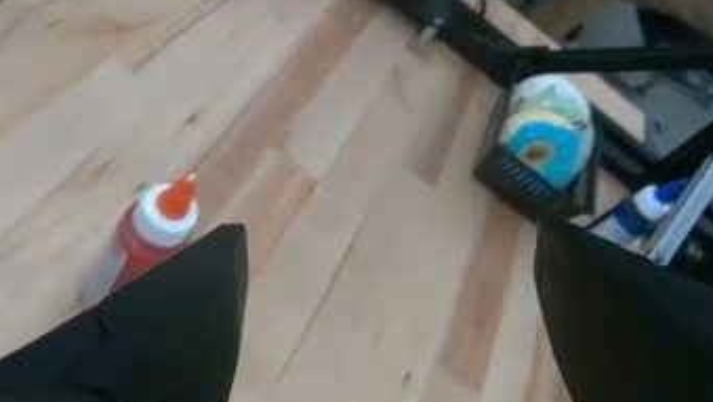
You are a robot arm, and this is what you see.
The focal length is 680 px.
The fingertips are 28.8 cm off the table.
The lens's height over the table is 36.4 cm.
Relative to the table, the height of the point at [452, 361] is 0.0 cm.
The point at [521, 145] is 5.0 cm above the table.
